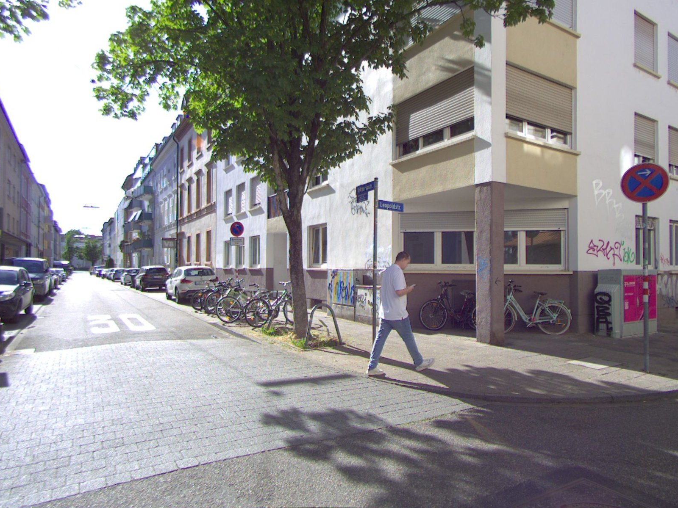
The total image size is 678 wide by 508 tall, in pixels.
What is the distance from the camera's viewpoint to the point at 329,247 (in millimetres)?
13211

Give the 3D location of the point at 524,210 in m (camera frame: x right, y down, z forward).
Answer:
(4.48, -1.01, 10.29)

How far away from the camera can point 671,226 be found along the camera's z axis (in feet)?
43.9

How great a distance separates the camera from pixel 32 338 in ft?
27.5

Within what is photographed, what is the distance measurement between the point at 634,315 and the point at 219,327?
10.00m

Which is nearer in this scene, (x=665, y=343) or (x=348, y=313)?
(x=665, y=343)

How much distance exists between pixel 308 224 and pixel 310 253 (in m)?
1.00

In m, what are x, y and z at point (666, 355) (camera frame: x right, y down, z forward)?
(5.67, 1.69, 7.46)

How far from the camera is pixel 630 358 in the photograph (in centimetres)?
699

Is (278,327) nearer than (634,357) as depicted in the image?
No

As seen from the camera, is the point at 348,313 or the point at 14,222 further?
the point at 14,222

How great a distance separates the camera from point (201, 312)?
43.1ft

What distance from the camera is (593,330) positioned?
9.74 m

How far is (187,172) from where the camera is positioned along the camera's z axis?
2993 cm

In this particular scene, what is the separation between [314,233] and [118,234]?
73.6 metres

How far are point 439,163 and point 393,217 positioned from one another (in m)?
2.00

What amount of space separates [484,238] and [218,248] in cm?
1770

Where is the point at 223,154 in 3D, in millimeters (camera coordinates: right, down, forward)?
(-2448, -2018, 8724)

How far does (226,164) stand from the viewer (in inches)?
876

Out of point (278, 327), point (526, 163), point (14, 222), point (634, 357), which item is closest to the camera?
point (634, 357)

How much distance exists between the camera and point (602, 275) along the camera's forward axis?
32.2 feet

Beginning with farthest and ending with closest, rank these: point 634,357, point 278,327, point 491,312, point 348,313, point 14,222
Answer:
1. point 14,222
2. point 348,313
3. point 278,327
4. point 491,312
5. point 634,357

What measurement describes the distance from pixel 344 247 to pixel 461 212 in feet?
11.5
